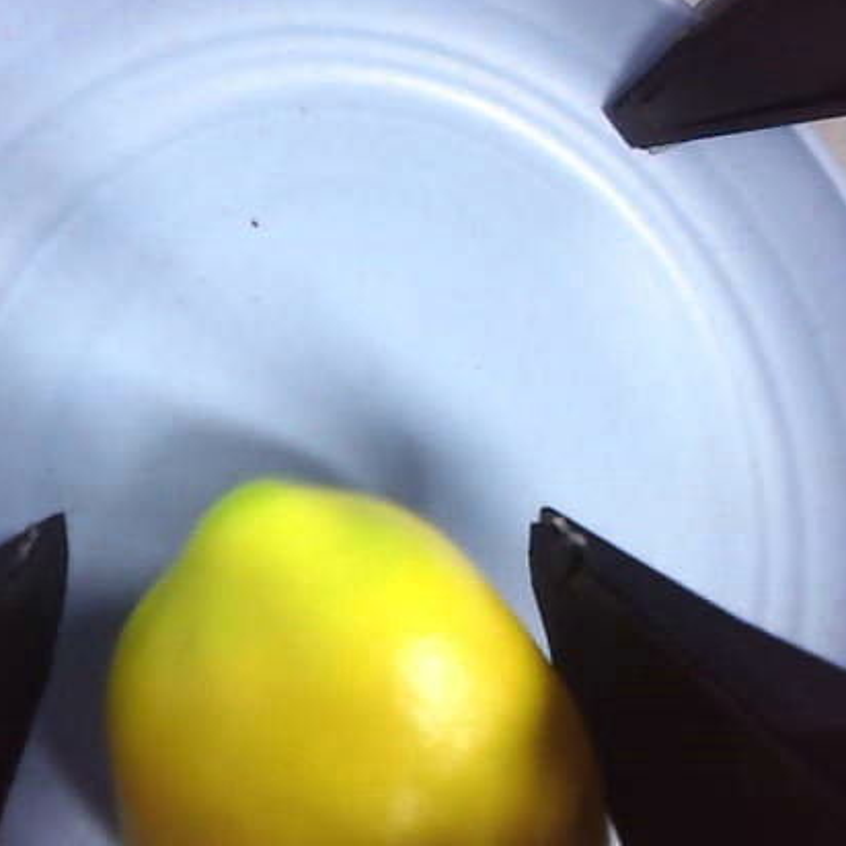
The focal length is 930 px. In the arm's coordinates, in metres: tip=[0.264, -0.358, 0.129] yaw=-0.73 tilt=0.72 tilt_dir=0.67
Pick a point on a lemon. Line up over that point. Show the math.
Lemon: pixel (348, 680)
Going straight down, the gripper lands at: (302, 542)
Error right in the image ≈ 0.000 m
Error up in the image ≈ -0.019 m
Image right, in the arm's axes = (cos(yaw), sin(yaw)) = (cos(-0.73), sin(-0.73)) = (0.745, -0.667)
Image up, in the arm's axes = (-sin(yaw), cos(yaw)) = (0.667, 0.745)
Move = error right × image right + error up × image up = 0.000 × (0.745, -0.667) + (-0.019) × (0.667, 0.745) = (-0.013, -0.014) m
Goal = tip + move = (0.264, -0.358) + (-0.013, -0.014) = (0.251, -0.372) m
Length of the move = √((-0.013)² + (-0.014)²) = 0.019 m
Already lined up (within 0.02 m)? 0.019 < 0.02, so yes
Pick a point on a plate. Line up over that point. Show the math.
Plate: pixel (309, 171)
Going straight down, the gripper lands at: (302, 542)
Error right in the image ≈ 0.003 m
Error up in the image ≈ 0.069 m
Image right, in the arm's axes = (cos(yaw), sin(yaw)) = (cos(-0.73), sin(-0.73)) = (0.745, -0.667)
Image up, in the arm's axes = (-sin(yaw), cos(yaw)) = (0.667, 0.745)
Move = error right × image right + error up × image up = 0.003 × (0.745, -0.667) + 0.069 × (0.667, 0.745) = (0.048, 0.049) m
Goal = tip + move = (0.264, -0.358) + (0.048, 0.049) = (0.312, -0.309) m
Length of the move = √(0.048² + 0.049²) = 0.069 m
Already lined up (within 0.02 m)? 0.069 ≥ 0.02, so no
